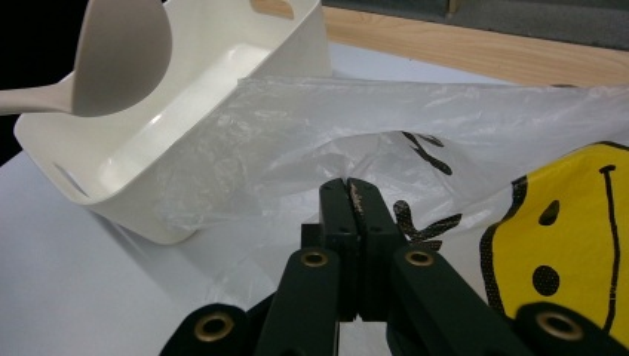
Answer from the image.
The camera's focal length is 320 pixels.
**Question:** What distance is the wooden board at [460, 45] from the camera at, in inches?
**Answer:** about 14.7 in

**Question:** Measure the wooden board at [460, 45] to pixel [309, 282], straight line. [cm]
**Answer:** about 39.5 cm

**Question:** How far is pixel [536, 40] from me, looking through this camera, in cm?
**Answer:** about 34.7 cm

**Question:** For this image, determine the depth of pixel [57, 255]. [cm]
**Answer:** about 32.2 cm

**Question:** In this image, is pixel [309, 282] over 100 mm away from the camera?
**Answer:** no

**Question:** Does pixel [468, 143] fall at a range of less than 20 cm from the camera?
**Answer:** no

